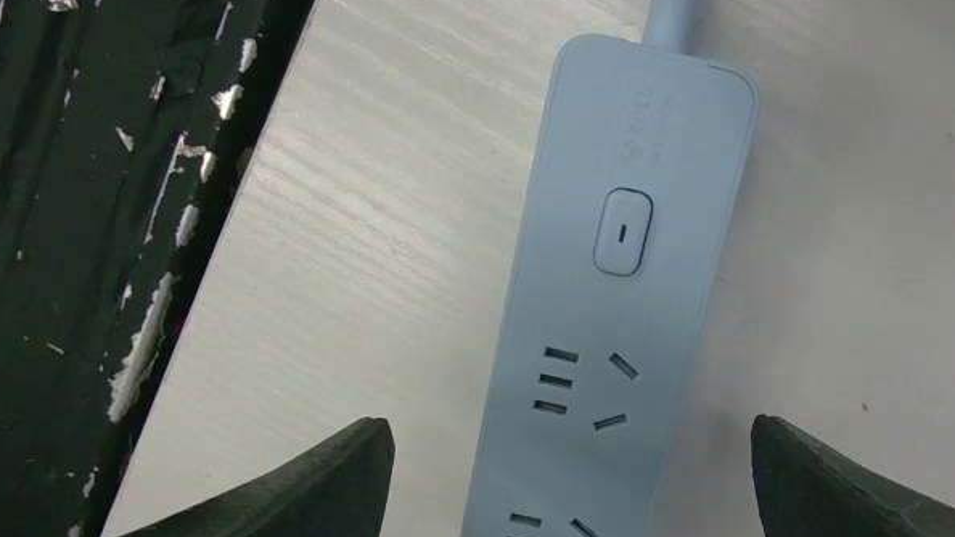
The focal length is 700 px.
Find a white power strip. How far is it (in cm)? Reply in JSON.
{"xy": [647, 127], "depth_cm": 14.5}
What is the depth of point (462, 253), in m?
0.180
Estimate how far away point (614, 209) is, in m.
0.147
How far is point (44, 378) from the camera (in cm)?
19.1
